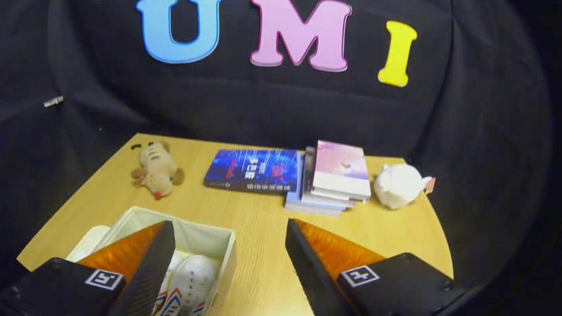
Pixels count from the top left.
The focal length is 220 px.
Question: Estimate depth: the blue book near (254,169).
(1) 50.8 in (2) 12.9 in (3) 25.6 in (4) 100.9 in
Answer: 3

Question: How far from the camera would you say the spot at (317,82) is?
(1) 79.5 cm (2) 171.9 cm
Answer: 1

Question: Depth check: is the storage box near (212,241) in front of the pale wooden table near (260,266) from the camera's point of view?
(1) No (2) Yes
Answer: 2

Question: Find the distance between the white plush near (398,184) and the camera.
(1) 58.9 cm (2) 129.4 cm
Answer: 1

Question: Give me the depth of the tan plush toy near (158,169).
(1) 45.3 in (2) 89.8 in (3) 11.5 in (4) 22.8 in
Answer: 4

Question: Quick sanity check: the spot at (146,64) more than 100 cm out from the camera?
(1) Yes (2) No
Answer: 2

